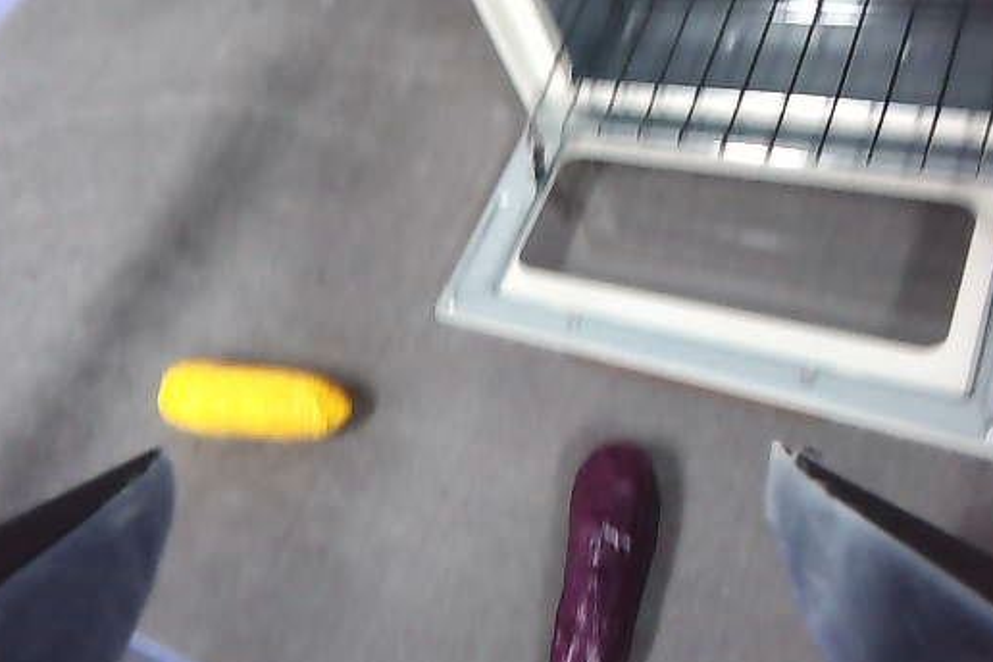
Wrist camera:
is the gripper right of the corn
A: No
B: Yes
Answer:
B
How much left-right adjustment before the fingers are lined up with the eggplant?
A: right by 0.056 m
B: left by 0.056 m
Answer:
A
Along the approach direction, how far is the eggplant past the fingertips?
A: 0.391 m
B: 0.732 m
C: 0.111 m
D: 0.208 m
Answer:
D
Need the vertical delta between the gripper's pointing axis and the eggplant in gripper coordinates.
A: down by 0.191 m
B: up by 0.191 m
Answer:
A
